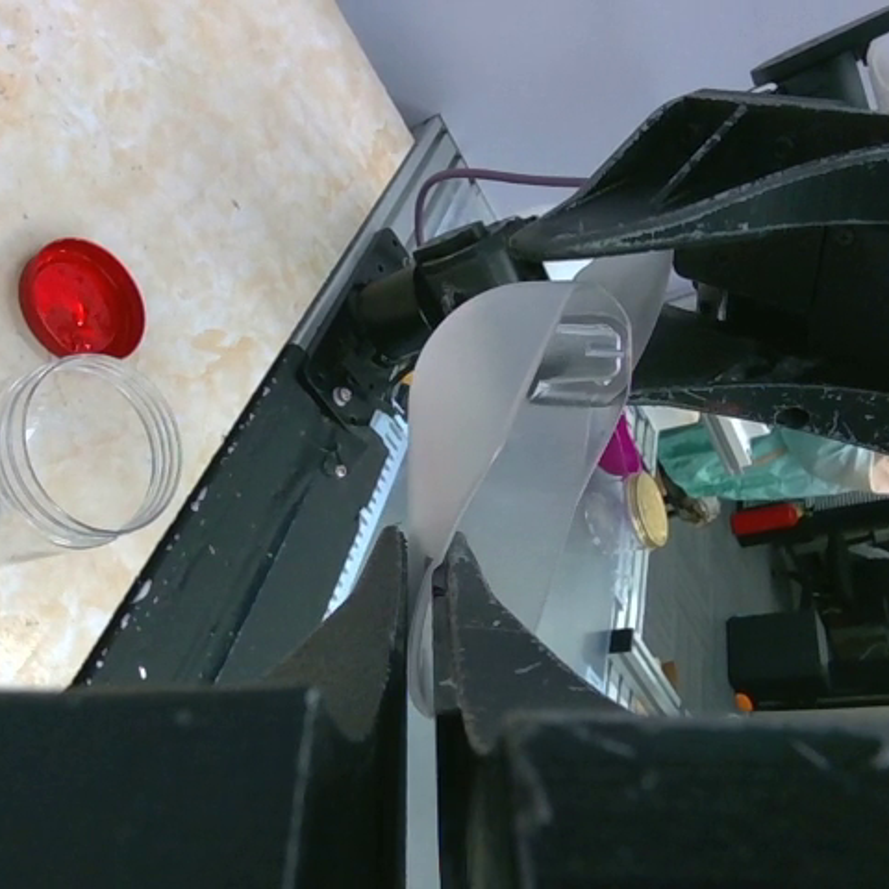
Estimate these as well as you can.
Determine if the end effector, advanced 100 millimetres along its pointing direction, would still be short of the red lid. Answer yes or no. Yes
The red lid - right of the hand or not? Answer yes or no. No
